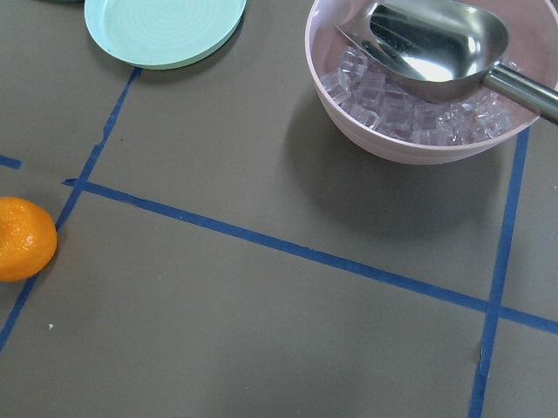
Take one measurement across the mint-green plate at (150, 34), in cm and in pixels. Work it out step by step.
Real size ≈ 15.7 cm
Edge pixels: (91, 34), (230, 34)
Size in pixels = 230 − 91 = 139 px
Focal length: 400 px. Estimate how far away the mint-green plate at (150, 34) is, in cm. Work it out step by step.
Distance = focal length × real size ÷ size in pixels = 400 × 15.7 ÷ 139 = 45.2 cm
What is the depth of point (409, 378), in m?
0.327
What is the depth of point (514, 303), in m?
0.339
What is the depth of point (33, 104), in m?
0.439
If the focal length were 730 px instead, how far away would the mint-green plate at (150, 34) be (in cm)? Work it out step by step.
Distance = focal length × real size ÷ size in pixels = 730 × 15.7 ÷ 139 = 82.5 cm
